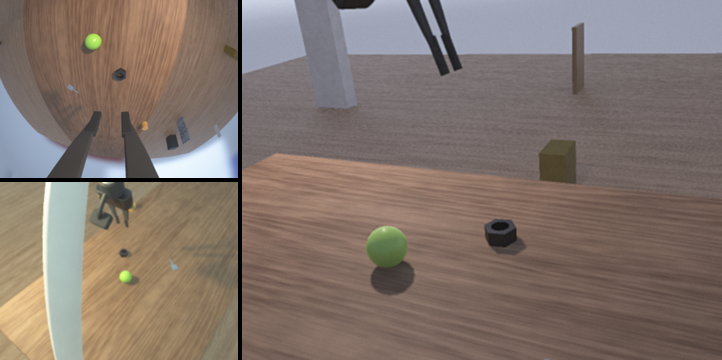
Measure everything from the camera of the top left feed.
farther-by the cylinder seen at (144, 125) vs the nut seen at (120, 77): 5 in.
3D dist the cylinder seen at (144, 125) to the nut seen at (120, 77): 10 in.
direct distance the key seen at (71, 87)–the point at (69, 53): 5 in.
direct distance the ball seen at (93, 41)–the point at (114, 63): 4 in.
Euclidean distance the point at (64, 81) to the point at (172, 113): 62 in.
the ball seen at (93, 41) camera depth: 8 in.
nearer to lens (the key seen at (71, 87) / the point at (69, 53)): The point at (69, 53).
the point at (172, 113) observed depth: 54 in.
